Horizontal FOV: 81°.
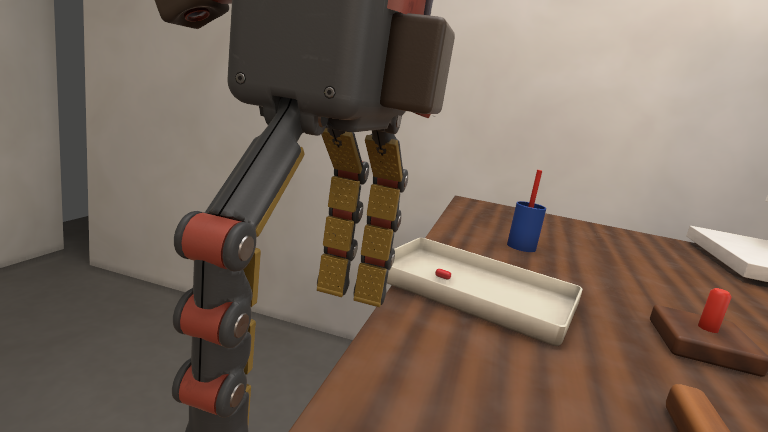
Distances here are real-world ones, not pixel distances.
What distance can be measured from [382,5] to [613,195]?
1.550 m

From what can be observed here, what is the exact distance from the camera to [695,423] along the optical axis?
374 mm

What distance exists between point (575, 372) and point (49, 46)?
2.508 metres

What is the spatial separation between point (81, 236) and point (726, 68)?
3000 millimetres

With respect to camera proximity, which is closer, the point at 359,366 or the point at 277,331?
the point at 359,366

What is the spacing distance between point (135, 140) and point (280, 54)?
83.41 inches

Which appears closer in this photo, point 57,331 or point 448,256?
point 448,256

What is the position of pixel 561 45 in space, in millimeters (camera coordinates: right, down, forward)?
(569, -547, 1453)

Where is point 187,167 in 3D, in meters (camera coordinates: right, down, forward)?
(-0.838, -0.207, 1.933)

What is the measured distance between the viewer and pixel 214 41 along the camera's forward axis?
177.4cm

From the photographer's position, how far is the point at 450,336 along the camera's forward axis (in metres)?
0.508

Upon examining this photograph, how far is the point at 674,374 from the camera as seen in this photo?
0.500 metres

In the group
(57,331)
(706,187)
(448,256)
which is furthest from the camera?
(57,331)

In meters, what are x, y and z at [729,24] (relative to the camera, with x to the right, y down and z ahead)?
(1.010, -0.560, 1.325)

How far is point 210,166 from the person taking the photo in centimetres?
190.1

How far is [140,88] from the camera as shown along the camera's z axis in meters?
1.911

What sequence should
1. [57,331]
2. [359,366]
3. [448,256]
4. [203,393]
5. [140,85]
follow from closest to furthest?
[203,393] < [359,366] < [448,256] < [57,331] < [140,85]

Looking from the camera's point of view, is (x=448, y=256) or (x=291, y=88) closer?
(x=291, y=88)

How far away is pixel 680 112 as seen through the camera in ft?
4.610

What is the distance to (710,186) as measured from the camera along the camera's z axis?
1.426 metres

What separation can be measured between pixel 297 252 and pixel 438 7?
3.513ft

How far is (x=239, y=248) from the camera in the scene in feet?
0.429

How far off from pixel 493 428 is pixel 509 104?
132.9 cm
